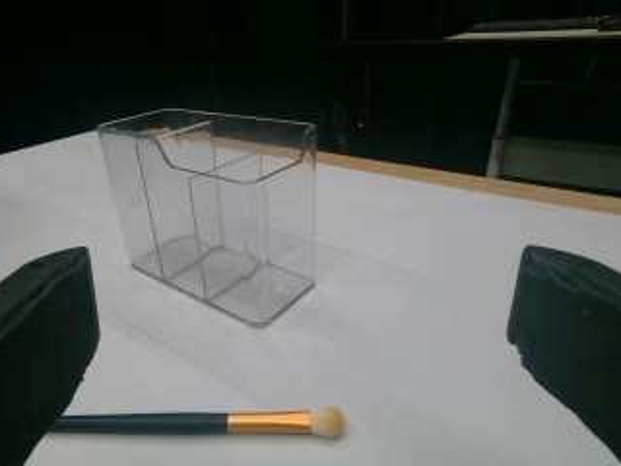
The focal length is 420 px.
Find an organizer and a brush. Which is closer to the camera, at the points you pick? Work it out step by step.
Organizer: pixel (179, 189), depth ~ 22.8 cm
Brush: pixel (319, 422), depth ~ 17.0 cm
Depths: 17.0 < 22.8
Answer: brush
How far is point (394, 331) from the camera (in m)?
0.23
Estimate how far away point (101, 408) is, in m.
0.19
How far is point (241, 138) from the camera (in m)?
0.26
